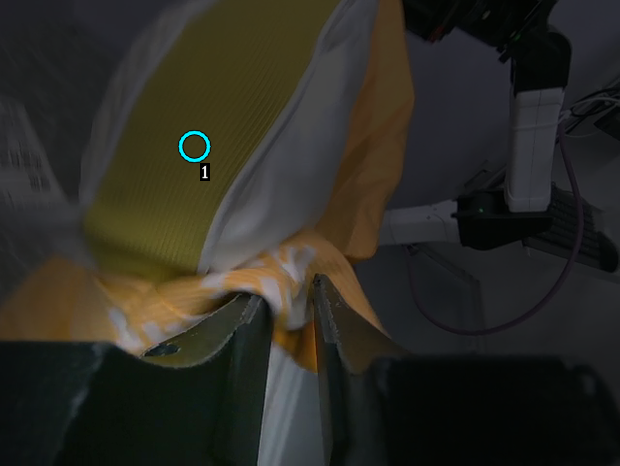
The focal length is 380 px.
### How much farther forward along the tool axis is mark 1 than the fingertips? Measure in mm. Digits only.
23

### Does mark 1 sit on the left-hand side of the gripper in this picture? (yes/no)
Yes

